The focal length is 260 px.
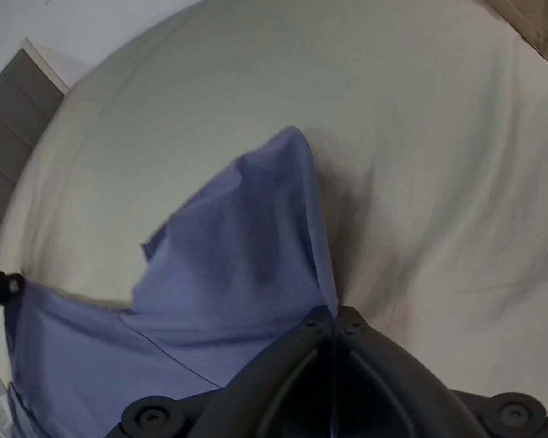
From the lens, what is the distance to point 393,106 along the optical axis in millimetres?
178

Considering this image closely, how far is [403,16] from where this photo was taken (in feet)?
0.756

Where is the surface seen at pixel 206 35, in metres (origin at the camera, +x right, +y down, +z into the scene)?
(-0.139, -0.322, 0.390)

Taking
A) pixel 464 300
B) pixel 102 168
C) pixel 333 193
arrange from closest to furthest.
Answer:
pixel 464 300 < pixel 333 193 < pixel 102 168

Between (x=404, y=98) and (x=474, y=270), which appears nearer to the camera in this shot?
(x=474, y=270)

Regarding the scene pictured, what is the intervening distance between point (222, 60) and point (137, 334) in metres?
0.335

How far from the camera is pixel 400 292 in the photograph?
12.7 cm

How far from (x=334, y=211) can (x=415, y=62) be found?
0.563 feet

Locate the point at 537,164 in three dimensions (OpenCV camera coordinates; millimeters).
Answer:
(179, -35, 112)

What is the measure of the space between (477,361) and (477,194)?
0.101m

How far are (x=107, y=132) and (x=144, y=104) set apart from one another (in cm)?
8.7

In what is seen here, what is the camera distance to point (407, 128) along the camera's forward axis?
165 mm

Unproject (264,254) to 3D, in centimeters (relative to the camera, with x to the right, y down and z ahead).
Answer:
(-0.7, 2.3, 17.0)

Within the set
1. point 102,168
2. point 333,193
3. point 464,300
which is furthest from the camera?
point 102,168

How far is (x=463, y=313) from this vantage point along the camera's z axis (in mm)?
107

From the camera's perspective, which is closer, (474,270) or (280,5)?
(474,270)

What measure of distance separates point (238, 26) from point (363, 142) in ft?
1.153

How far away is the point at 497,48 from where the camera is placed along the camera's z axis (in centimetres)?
16.1

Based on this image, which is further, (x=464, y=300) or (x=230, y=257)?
(x=230, y=257)

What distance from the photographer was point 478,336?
0.324ft

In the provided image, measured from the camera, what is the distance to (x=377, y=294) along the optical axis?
13.2 cm

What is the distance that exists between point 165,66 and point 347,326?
1.588ft

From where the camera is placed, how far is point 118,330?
20.5 centimetres
